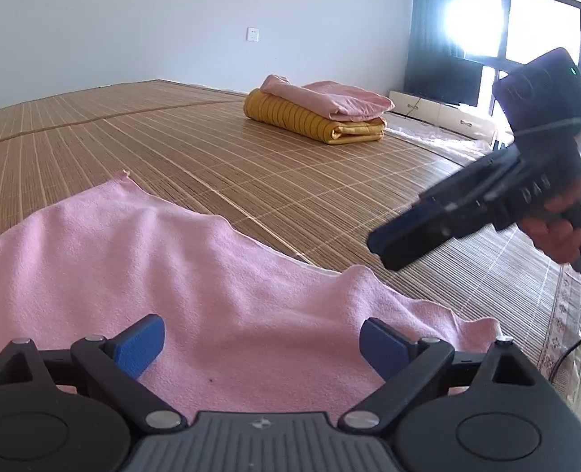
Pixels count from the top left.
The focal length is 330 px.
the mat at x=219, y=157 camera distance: 0.440m
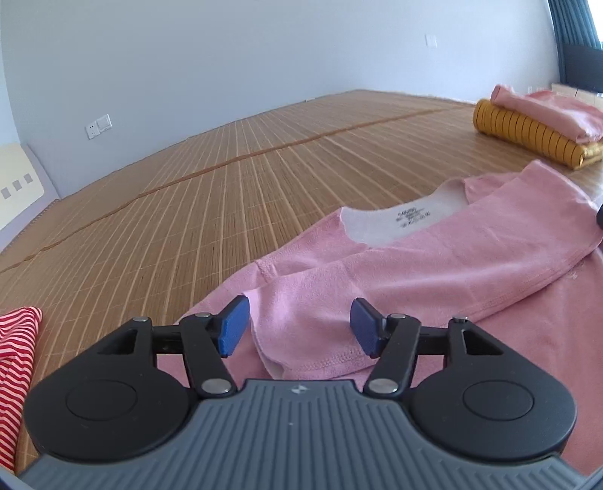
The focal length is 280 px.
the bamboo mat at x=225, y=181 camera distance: 0.508m
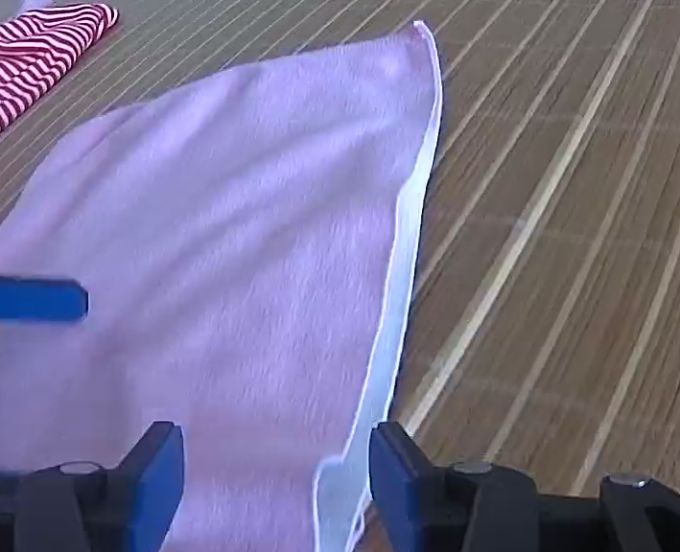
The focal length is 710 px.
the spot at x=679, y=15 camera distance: 0.324m
